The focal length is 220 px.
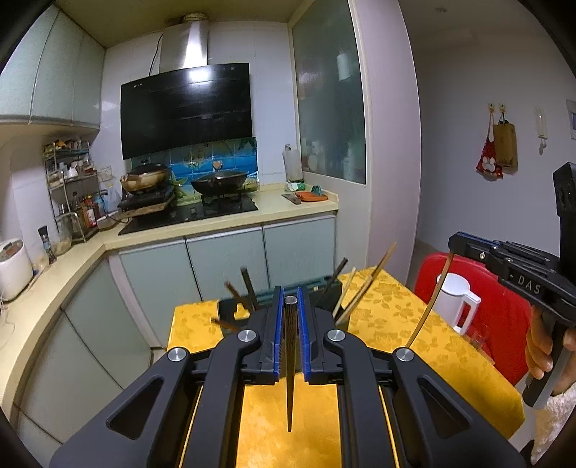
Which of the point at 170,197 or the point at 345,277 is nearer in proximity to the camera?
the point at 345,277

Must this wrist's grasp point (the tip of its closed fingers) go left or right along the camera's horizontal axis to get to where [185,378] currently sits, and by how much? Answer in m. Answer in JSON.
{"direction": "left", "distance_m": 0.034}

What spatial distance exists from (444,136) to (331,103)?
137.6 cm

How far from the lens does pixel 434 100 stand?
4.751ft

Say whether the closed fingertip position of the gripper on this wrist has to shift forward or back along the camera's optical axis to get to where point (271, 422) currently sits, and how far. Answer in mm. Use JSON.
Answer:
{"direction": "forward", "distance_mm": 142}

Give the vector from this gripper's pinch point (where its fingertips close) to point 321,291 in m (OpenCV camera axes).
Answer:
(0.056, 0.051, 0.228)

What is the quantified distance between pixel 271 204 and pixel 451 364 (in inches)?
40.99

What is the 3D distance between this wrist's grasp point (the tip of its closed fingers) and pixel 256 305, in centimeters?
15.9

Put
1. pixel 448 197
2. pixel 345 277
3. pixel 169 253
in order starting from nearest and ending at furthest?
pixel 345 277 < pixel 169 253 < pixel 448 197

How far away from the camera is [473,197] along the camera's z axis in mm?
1401

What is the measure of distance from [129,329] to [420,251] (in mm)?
2667

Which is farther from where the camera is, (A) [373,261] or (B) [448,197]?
(B) [448,197]

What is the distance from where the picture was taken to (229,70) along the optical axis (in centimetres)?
104.0

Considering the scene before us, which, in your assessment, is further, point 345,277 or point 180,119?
point 180,119

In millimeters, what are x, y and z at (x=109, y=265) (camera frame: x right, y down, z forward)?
(-885, 131, 835)

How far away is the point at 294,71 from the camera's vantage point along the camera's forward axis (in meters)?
1.25

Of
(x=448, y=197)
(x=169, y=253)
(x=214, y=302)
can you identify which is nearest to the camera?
(x=214, y=302)

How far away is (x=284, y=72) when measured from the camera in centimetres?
125.6

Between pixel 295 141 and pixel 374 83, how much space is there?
2.841 feet

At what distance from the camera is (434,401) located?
43 mm

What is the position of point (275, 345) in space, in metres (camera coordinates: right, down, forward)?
(-0.005, 0.040, 0.077)

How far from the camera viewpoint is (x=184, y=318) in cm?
52.4

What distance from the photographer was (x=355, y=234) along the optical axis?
39.05 inches

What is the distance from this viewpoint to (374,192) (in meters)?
0.83

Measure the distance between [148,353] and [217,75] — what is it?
1744mm

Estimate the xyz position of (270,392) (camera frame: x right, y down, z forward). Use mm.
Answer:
(-31, 279, 333)

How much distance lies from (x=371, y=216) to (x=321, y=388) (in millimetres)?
702
